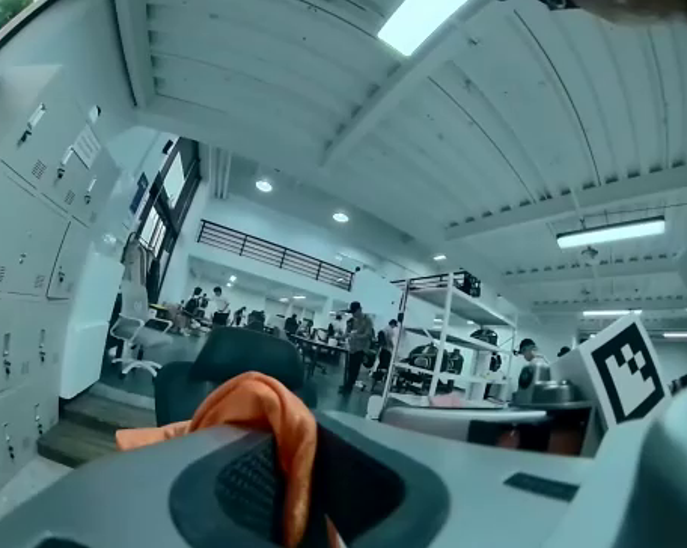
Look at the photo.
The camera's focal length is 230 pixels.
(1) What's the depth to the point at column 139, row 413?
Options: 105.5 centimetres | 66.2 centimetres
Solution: 105.5 centimetres
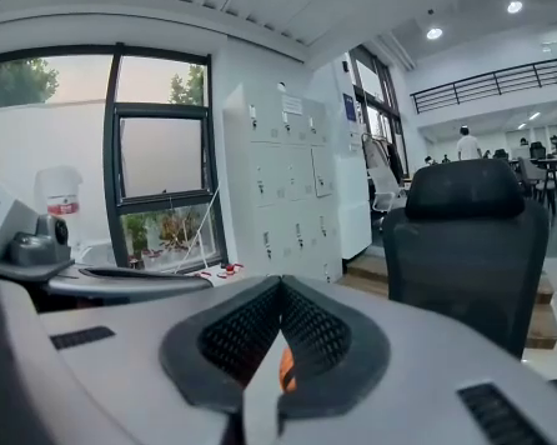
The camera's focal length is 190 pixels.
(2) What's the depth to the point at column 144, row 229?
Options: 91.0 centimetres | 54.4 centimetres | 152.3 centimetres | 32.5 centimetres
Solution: 152.3 centimetres
